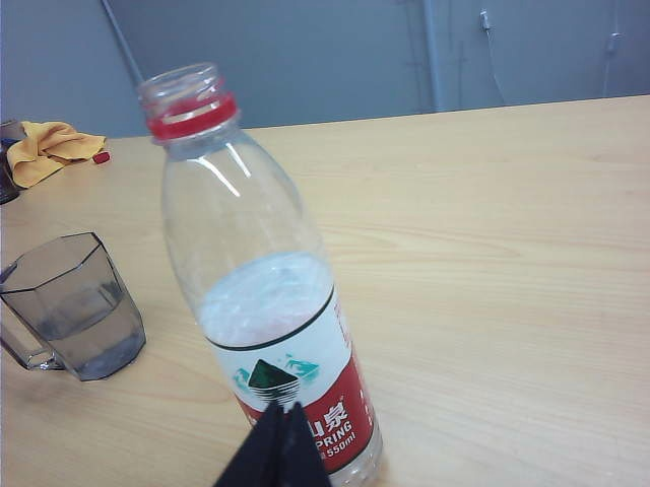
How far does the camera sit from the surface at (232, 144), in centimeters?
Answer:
17.0 centimeters
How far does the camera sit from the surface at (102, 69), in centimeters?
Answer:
212.1 centimeters
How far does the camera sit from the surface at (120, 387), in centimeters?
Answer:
37.2 centimeters
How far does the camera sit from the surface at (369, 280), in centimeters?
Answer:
41.4 centimeters
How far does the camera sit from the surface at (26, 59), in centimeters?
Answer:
182.3 centimeters
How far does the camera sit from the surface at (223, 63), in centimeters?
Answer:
214.0 centimeters
